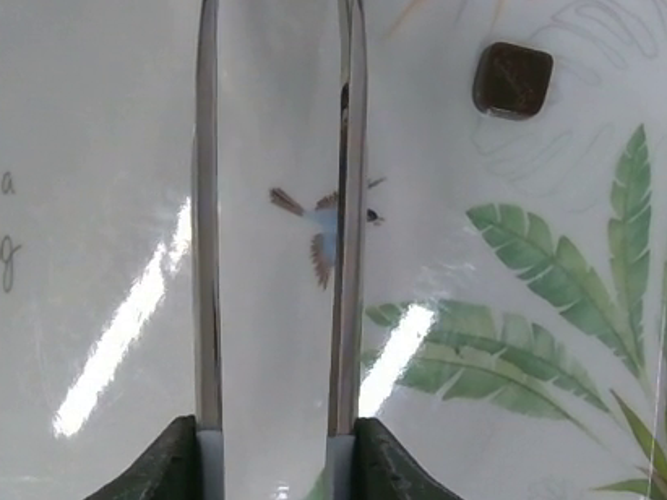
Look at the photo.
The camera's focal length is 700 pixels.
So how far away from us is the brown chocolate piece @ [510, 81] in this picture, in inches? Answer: approximately 7.3 inches
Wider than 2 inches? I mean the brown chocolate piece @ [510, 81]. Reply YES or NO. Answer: NO
